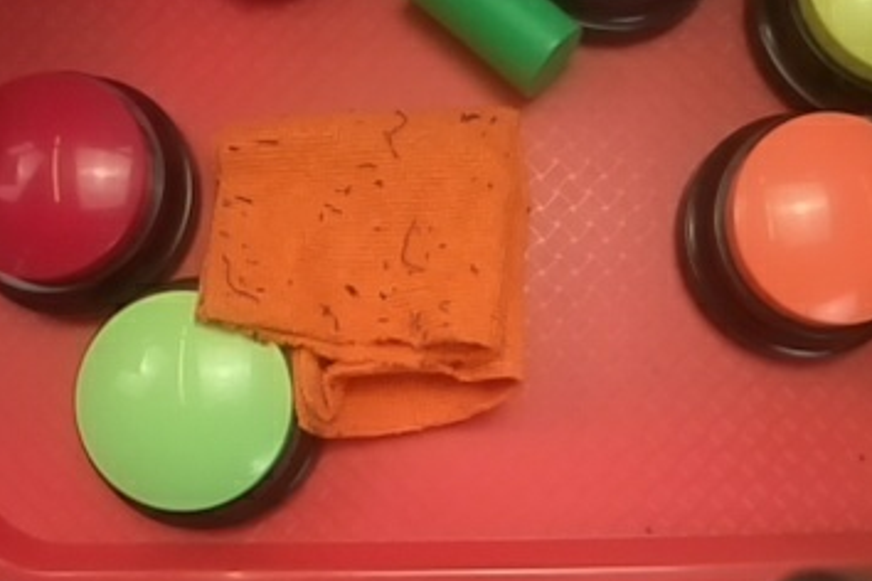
If a text caption were centered exactly between the orange cloth rag and the orange button at pixel (x=828, y=217), on which side of the caption would the orange cloth rag be: right or left?
Answer: left
A speaker who always confuses left and right asks for 'the left one' of the orange button at pixel (x=828, y=217) and the orange cloth rag in this picture. Which do they actually want, the orange button at pixel (x=828, y=217) or the orange cloth rag?
Answer: the orange button
